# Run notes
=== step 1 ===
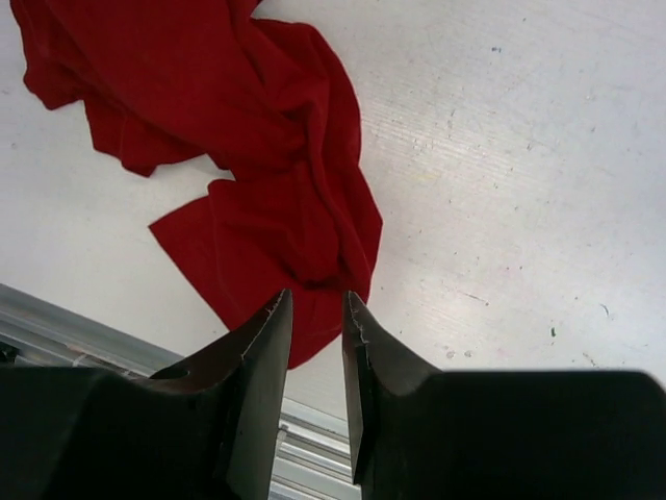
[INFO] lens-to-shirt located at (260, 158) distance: 30.6cm
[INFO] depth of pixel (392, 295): 35.3cm
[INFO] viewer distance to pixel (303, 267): 31.5cm
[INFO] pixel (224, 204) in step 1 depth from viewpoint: 31.2cm
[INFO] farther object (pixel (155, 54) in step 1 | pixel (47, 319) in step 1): pixel (47, 319) in step 1
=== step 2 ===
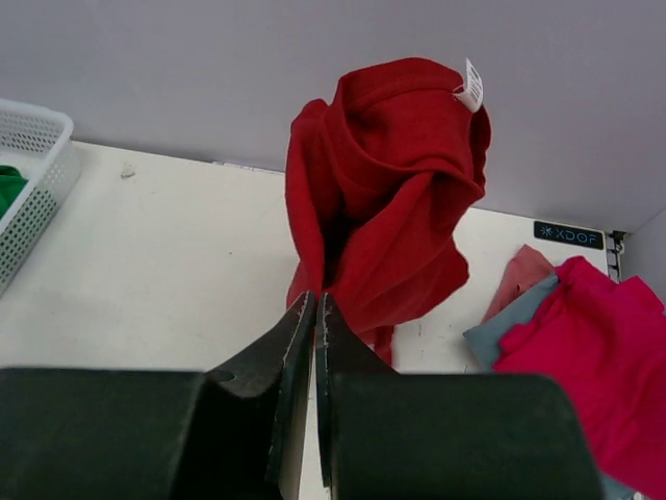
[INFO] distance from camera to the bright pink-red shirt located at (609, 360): 46.0cm
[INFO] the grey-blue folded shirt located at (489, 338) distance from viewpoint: 52.1cm
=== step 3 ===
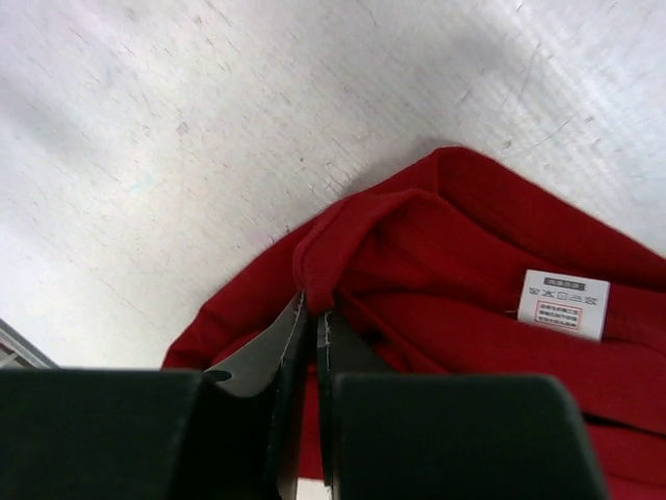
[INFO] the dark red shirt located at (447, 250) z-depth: 15.7cm
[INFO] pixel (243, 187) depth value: 18.8cm
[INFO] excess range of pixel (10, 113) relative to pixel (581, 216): 5.2cm
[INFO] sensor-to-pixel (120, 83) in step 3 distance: 18.3cm
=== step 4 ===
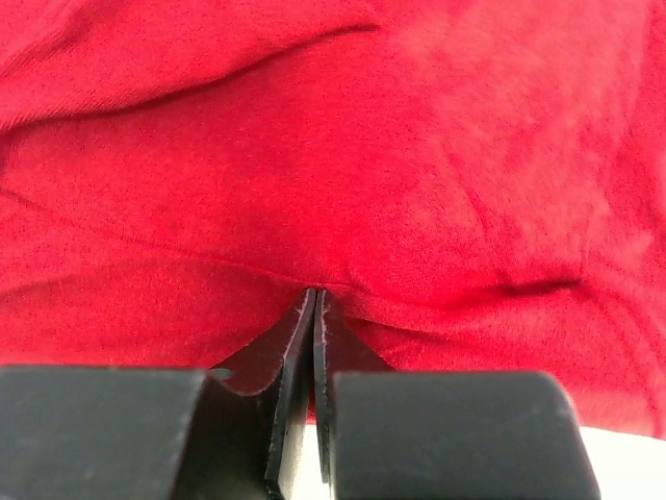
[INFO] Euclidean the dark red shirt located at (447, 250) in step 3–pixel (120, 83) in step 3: 16.2cm
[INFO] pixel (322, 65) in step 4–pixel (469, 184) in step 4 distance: 6.0cm
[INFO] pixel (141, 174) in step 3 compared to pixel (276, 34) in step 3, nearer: pixel (276, 34) in step 3
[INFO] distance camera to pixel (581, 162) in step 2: 56.1cm
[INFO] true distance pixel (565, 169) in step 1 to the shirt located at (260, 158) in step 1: 23.7cm
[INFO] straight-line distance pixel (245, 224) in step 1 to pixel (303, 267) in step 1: 5.5cm
